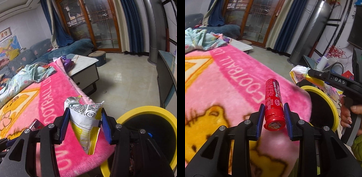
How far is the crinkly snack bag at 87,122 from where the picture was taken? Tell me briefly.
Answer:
About 10 cm from the camera.
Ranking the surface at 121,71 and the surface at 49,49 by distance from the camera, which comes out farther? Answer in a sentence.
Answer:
The surface at 49,49 lies farther out.
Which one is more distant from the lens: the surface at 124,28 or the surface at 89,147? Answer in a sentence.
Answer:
The surface at 124,28 lies farther out.
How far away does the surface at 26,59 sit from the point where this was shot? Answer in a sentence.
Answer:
It's roughly 197 cm from the lens.
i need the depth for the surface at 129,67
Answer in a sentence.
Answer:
The camera is 133 cm from the surface at 129,67.
